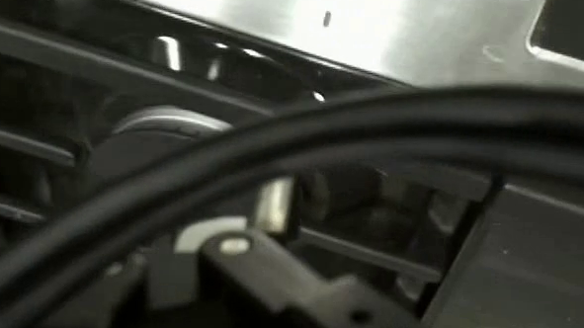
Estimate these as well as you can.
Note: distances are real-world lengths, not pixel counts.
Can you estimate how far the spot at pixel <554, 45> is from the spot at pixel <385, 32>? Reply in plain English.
I'd say 56 mm.
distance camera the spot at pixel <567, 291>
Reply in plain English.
286 mm from the camera.
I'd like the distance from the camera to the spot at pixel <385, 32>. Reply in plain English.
I'd estimate 240 mm.
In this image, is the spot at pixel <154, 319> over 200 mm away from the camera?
no
